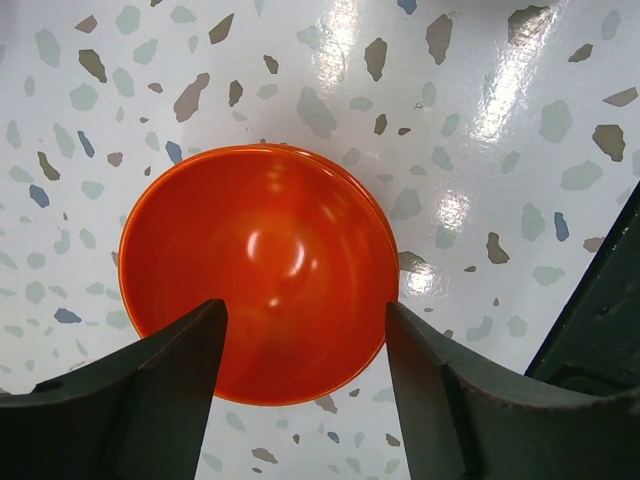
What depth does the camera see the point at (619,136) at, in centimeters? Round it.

19 centimeters

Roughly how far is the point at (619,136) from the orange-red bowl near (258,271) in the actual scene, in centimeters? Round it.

19 centimeters

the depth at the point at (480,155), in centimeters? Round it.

20 centimeters

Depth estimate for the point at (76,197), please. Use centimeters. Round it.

25 centimeters

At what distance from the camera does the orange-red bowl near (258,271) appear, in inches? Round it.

8 inches

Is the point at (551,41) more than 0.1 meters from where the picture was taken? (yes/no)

Yes

